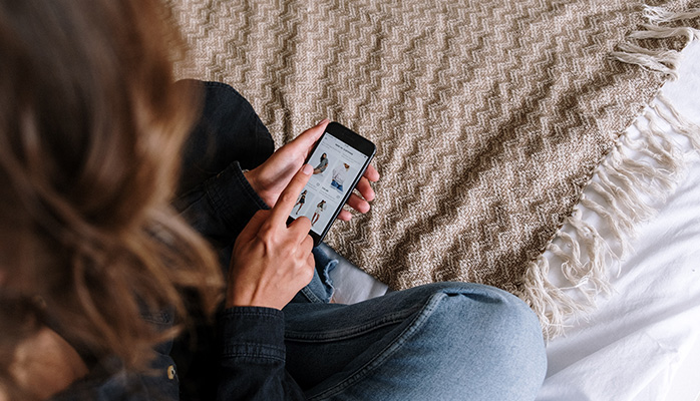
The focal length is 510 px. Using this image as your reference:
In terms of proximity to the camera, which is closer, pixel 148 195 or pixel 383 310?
pixel 148 195

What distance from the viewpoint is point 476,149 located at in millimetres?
859

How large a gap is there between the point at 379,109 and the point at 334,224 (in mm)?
229

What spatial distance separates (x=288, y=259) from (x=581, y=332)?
42cm

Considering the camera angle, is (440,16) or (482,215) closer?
(482,215)

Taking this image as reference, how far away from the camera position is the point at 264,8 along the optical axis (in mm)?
1063

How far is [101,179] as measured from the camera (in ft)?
0.96

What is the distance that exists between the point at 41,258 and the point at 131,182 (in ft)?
0.25

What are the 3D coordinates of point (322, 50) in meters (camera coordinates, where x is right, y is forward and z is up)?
(-0.05, 1.00, 0.29)

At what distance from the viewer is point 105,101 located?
279 mm

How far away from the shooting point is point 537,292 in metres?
0.73

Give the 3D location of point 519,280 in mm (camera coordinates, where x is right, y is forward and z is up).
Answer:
(249, 749, -117)

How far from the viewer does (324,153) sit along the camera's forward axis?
29.5 inches

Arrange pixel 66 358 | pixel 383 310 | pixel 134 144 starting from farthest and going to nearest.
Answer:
pixel 383 310, pixel 66 358, pixel 134 144

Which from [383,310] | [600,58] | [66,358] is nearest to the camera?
[66,358]

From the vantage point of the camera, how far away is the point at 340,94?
94cm

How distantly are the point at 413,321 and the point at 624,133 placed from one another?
1.67ft

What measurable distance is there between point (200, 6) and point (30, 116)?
35.9 inches

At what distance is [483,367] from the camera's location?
22.4 inches

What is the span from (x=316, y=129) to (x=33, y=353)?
1.49ft

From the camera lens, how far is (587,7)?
957mm

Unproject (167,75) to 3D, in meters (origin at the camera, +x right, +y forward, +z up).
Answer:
(-0.11, 0.31, 0.08)

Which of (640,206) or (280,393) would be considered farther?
(640,206)
